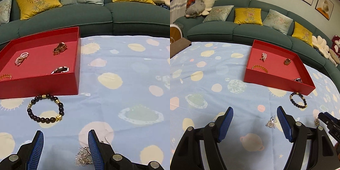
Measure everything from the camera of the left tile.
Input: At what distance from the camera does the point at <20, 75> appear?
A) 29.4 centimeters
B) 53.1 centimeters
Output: A
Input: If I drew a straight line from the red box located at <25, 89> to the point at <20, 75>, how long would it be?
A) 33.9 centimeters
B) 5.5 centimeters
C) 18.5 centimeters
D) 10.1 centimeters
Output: D
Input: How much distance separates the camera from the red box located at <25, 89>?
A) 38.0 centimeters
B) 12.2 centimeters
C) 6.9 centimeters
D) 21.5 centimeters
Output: D
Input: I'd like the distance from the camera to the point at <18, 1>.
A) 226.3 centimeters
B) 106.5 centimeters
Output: B
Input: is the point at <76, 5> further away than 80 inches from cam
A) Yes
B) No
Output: B
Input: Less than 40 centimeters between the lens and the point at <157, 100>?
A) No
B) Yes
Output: B
